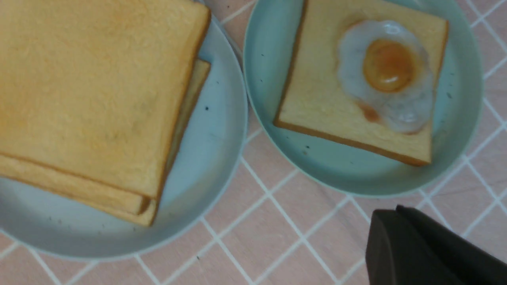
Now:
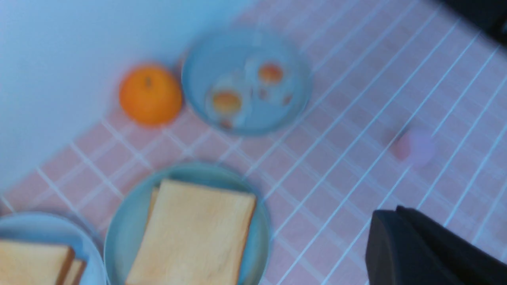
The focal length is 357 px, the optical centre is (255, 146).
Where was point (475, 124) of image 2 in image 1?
out of view
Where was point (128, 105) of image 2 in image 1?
out of view
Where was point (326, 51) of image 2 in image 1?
out of view
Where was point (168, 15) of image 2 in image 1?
out of view
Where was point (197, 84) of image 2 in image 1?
out of view
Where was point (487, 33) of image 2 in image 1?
out of view
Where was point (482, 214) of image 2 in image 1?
out of view
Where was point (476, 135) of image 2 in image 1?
out of view
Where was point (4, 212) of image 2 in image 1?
out of view
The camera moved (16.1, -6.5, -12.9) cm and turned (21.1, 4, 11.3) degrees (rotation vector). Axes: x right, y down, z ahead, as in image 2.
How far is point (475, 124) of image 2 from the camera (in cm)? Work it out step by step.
Same point in image 1: out of view, so can't triangulate
Depth ≈ 60.2 cm
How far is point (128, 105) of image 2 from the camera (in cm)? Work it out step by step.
Same point in image 1: out of view, so can't triangulate
Depth ≈ 46.5 cm
